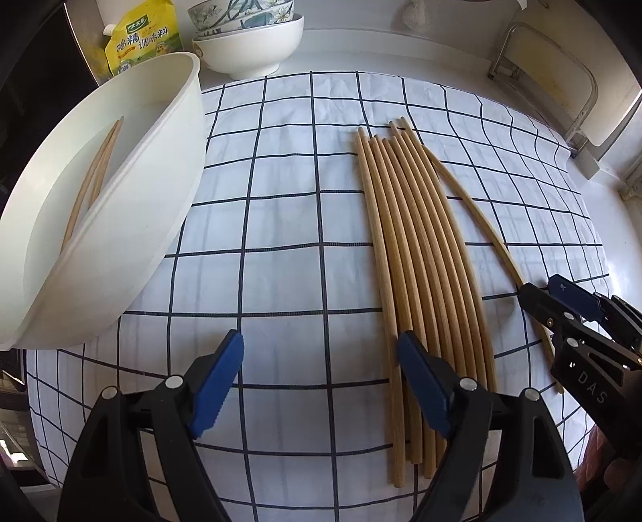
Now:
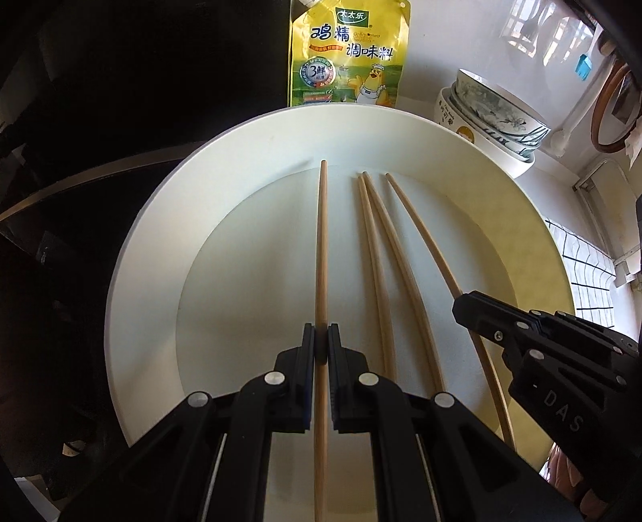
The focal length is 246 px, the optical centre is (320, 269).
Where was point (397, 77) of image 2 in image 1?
[178, 42]
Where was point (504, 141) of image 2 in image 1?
[218, 31]
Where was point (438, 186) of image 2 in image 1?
[163, 97]
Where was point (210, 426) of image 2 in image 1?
on the gripper
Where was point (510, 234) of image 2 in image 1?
hidden
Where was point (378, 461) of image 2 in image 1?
on the gripper
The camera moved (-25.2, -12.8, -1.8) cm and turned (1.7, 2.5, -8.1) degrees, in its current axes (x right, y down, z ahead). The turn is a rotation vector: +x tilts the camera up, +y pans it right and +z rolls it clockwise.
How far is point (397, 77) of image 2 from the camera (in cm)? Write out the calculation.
In image 1: (178, 42)
Lens distortion: too large to triangulate
Depth by eye ≈ 20.7 cm
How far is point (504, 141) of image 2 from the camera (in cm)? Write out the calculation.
In image 1: (218, 31)
Lens distortion: too large to triangulate
Depth by eye ≈ 16.3 cm
